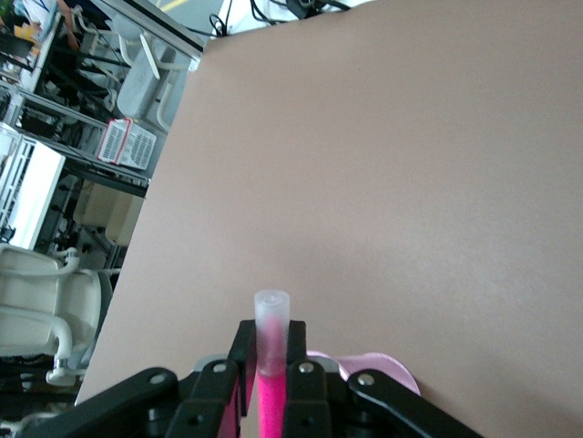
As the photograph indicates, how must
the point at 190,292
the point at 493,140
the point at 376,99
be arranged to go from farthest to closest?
1. the point at 190,292
2. the point at 376,99
3. the point at 493,140

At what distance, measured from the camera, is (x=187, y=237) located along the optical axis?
61.0cm

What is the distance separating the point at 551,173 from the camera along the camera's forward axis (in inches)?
10.68

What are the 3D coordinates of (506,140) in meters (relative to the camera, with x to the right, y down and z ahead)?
(0.182, -0.070, 0.299)

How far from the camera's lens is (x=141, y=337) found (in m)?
0.63

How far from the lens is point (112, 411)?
0.310 feet

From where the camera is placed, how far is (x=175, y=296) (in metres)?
0.59

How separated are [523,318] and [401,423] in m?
0.22

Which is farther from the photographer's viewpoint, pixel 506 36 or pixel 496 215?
pixel 506 36

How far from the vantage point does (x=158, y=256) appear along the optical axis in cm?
66.0

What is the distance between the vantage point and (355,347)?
13.62 inches

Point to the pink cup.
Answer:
[383,369]

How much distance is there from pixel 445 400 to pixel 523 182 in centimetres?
18.6

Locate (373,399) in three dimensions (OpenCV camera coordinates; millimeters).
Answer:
(23, 51, 101)

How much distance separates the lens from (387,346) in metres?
0.33

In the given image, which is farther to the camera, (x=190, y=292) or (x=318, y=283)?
(x=190, y=292)

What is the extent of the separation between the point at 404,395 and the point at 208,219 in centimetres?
51.1

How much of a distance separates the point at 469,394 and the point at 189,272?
436 millimetres
